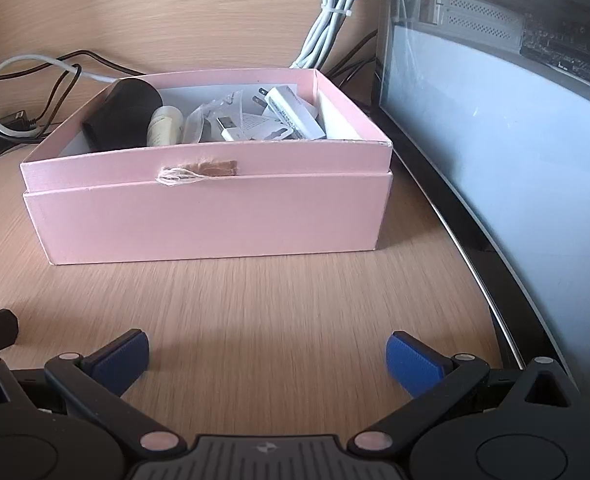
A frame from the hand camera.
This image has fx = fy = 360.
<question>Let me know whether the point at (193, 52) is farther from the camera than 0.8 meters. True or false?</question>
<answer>false</answer>
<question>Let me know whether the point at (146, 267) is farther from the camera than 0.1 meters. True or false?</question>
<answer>true</answer>
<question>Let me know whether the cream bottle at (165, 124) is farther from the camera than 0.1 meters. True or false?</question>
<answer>true</answer>
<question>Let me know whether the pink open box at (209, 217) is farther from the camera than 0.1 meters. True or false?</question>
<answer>true</answer>
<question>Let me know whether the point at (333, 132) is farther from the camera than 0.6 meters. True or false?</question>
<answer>false</answer>
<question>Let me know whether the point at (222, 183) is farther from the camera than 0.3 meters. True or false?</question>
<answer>false</answer>
